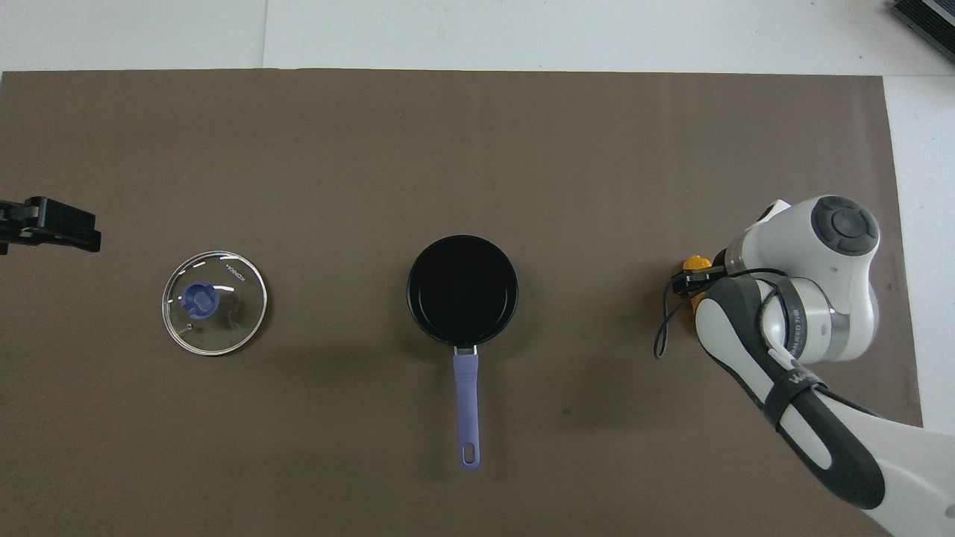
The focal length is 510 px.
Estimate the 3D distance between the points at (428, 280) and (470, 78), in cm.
37.7
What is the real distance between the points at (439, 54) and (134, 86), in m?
0.554
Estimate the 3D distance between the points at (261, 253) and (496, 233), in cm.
40.5
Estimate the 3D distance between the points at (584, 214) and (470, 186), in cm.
20.6
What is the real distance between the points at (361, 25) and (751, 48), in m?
0.719
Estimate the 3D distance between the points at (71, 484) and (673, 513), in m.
0.968
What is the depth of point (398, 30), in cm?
93.8
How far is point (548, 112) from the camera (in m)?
0.925
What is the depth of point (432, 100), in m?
0.926
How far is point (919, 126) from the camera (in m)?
0.926
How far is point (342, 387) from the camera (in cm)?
85.2
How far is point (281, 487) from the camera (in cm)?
82.4
